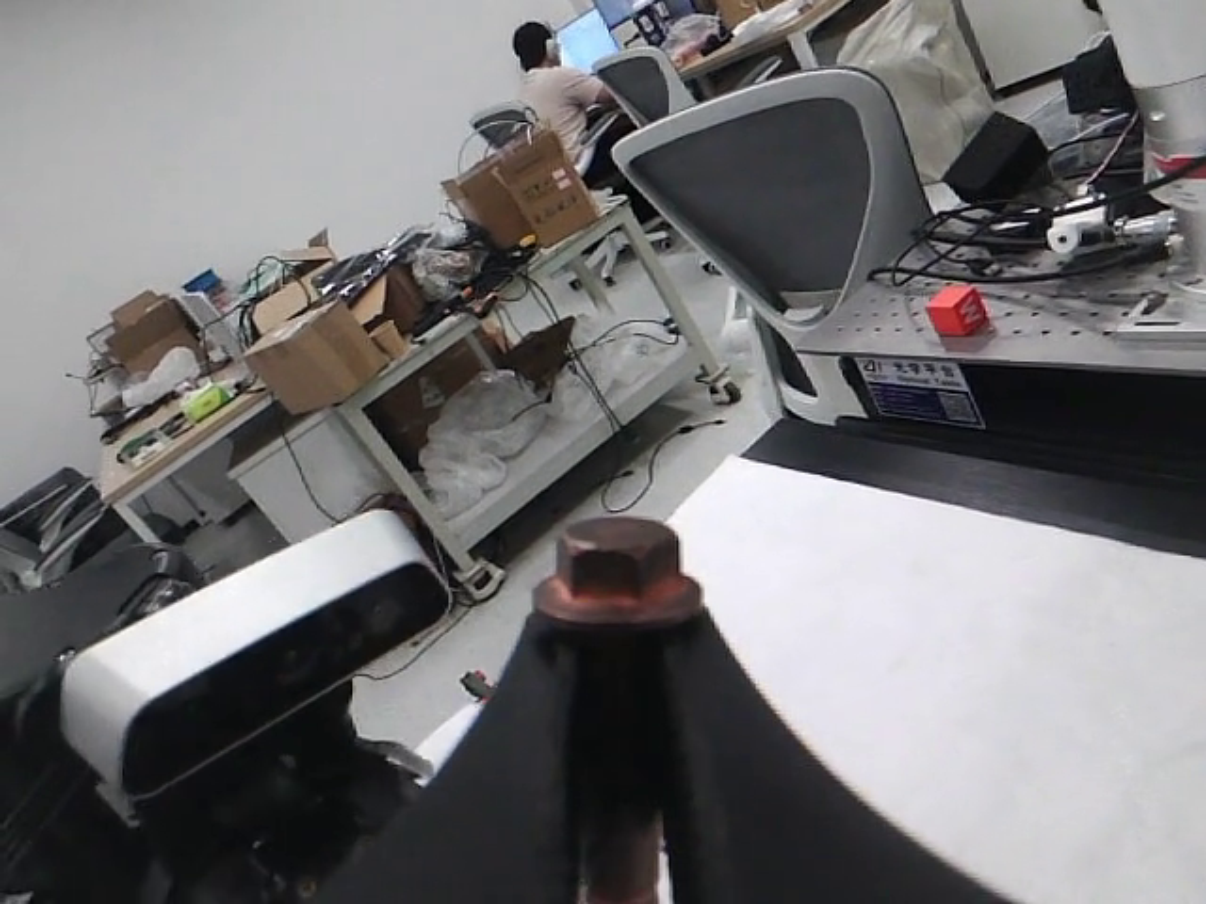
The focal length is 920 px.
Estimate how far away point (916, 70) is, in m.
3.15
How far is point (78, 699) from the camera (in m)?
0.19
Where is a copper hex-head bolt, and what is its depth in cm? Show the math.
Location: (617, 575)
Edges: (618, 623), (621, 518)
Span in pixels = √((621 − 618)² + (623 − 518)²) = 105 px
Physical span ≈ 1.3 cm
Depth = focal length × physical span / span in pixels = 920 × 1.3 / 105 = 11.4 cm
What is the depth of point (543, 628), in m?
0.11
